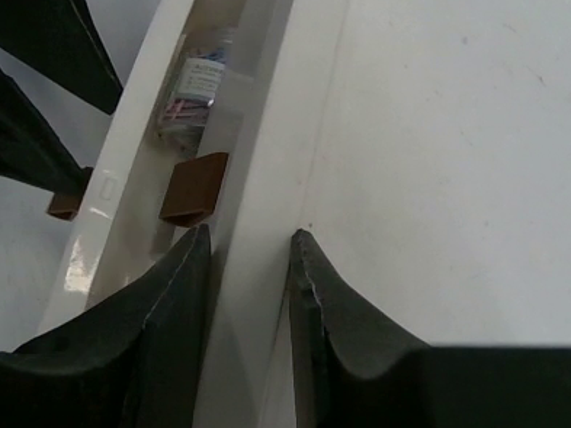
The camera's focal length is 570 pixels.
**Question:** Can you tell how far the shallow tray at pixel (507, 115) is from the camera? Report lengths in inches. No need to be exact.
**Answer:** 8 inches

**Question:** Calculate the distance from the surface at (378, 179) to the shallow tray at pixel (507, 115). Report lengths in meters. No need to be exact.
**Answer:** 0.06 meters

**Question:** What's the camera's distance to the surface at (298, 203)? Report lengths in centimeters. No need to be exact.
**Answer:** 14 centimeters

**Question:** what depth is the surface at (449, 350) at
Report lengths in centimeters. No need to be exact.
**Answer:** 3 centimeters

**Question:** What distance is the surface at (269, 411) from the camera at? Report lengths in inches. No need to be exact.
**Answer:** 5 inches

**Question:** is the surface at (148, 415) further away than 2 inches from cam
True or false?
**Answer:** true

